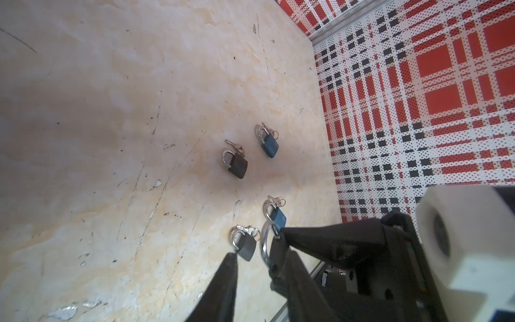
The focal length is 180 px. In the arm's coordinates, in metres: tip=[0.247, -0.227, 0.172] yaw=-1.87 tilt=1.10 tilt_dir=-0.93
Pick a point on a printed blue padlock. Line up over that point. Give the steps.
Printed blue padlock: pixel (269, 143)
Going straight down, the gripper lands at: (145, 246)
Offset right in the image ≈ 0.193 m
Offset up in the image ≈ 0.169 m
Image right, in the arm's axes = (cos(yaw), sin(yaw)) = (cos(-1.87), sin(-1.87)) = (-0.295, -0.956)
Image up, in the arm's axes = (-sin(yaw), cos(yaw)) = (0.956, -0.295)
Move = offset right × image right + offset up × image up = 0.193 × (-0.295, -0.956) + 0.169 × (0.956, -0.295) = (0.105, -0.234) m
New position = tip + move = (0.247, -0.227) + (0.105, -0.234) = (0.352, -0.461) m
Length of the move = √(0.105² + (-0.234)²) = 0.256 m
Lined up to begin with (within 0.02 m)? 0.256 ≥ 0.02, so no
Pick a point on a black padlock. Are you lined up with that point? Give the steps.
Black padlock: pixel (238, 163)
Going straight down, the gripper lands at: (145, 246)
Offset right in the image ≈ 0.114 m
Offset up in the image ≈ 0.110 m
Image right, in the arm's axes = (cos(yaw), sin(yaw)) = (cos(-1.87), sin(-1.87)) = (-0.295, -0.956)
Image up, in the arm's axes = (-sin(yaw), cos(yaw)) = (0.956, -0.295)
Move = offset right × image right + offset up × image up = 0.114 × (-0.295, -0.956) + 0.110 × (0.956, -0.295) = (0.072, -0.141) m
New position = tip + move = (0.247, -0.227) + (0.072, -0.141) = (0.319, -0.368) m
Length of the move = √(0.072² + (-0.141)²) = 0.158 m
Lined up (within 0.02 m)? 0.158 ≥ 0.02, so no
